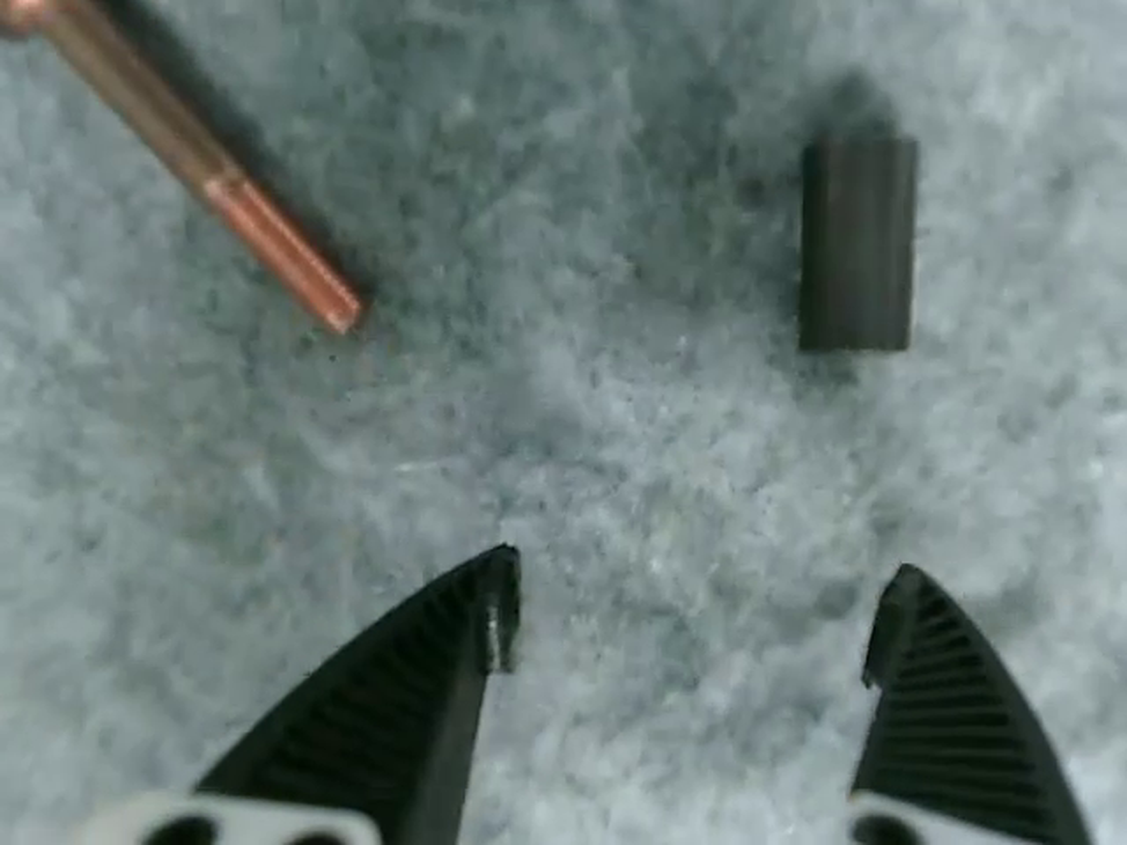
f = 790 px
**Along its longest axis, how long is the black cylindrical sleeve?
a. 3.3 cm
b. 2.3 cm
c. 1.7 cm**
a

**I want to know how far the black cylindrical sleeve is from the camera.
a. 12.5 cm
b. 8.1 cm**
a

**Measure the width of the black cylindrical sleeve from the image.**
1.7 cm

